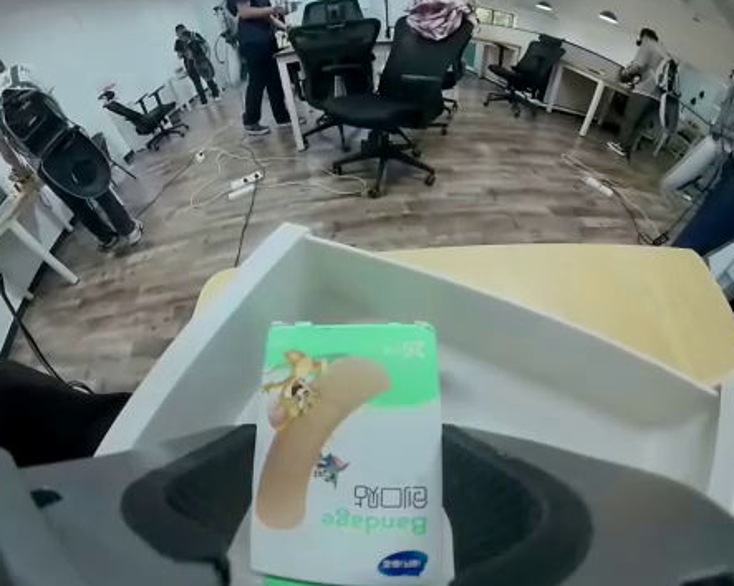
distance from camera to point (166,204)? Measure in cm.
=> 154.2 centimetres
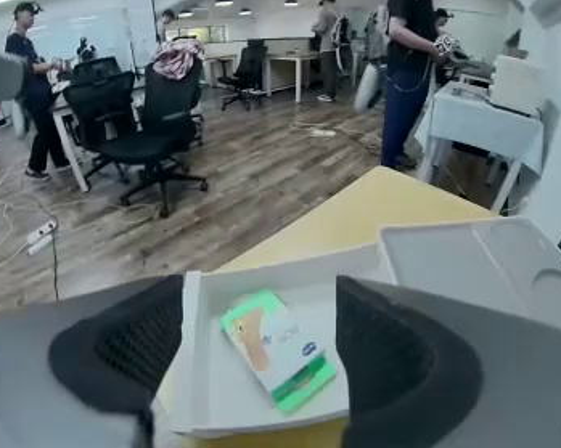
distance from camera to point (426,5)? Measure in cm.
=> 90.3 centimetres
